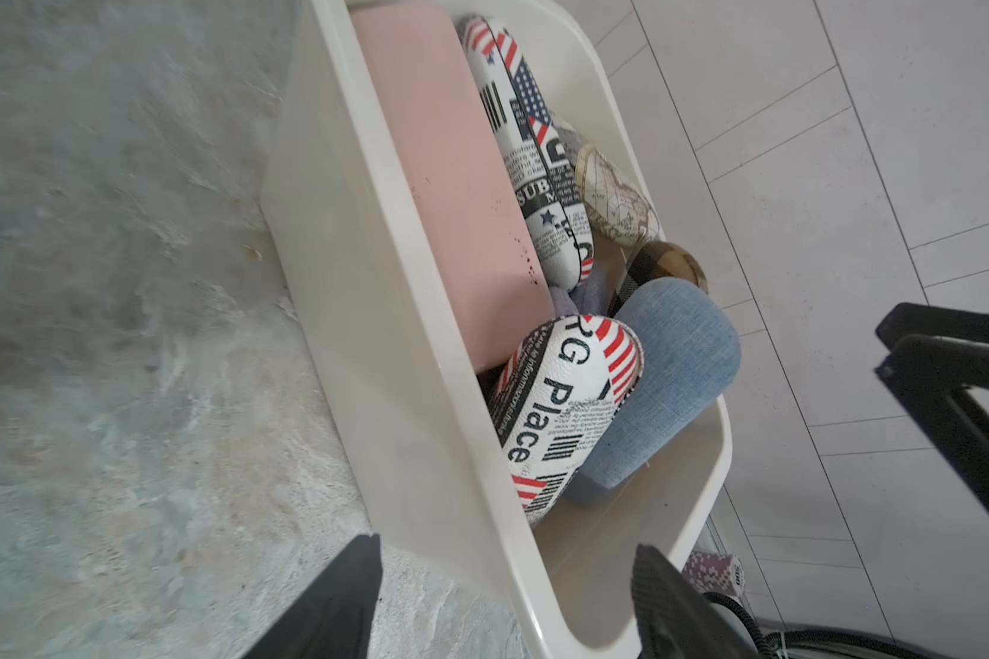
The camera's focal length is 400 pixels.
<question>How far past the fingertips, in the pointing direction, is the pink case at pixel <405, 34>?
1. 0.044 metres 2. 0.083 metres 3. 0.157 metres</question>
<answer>3</answer>
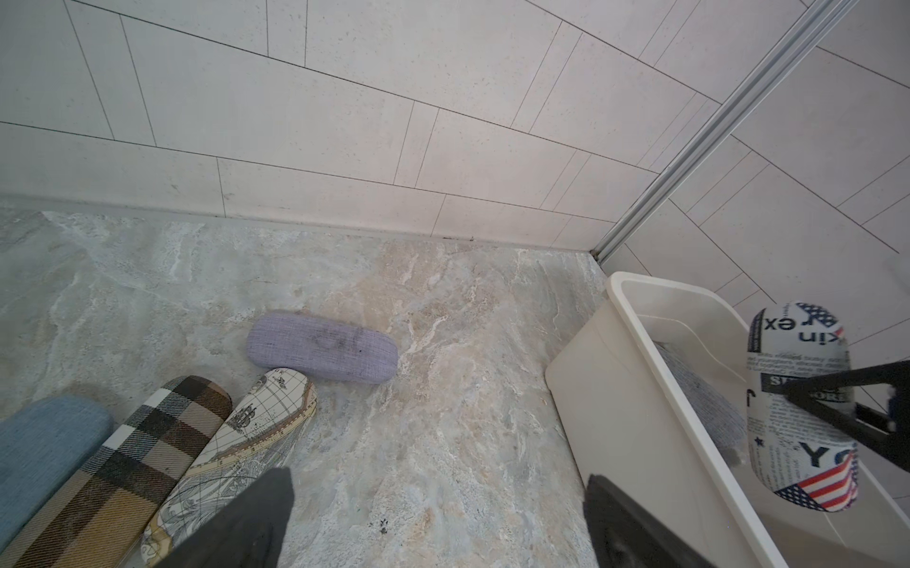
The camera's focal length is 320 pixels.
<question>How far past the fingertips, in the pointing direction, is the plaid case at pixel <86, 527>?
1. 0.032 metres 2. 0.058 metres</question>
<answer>2</answer>
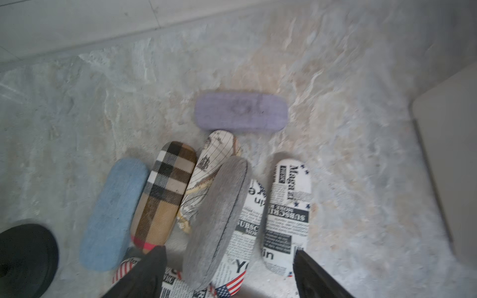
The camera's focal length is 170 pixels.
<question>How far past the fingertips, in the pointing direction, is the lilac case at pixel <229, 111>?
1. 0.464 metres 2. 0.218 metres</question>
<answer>2</answer>
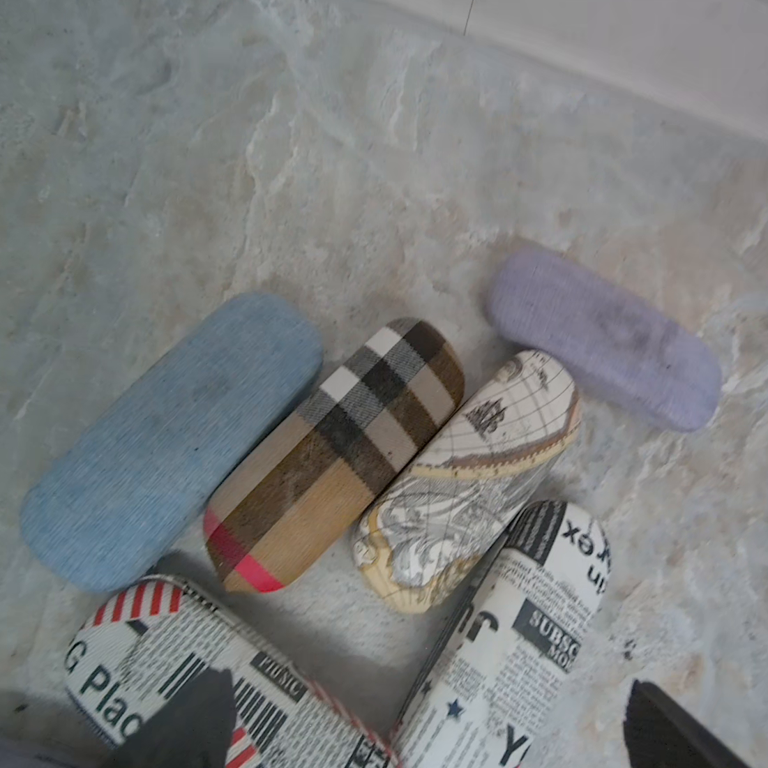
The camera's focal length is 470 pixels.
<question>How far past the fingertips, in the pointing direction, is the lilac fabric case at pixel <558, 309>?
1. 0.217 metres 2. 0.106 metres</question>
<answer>1</answer>
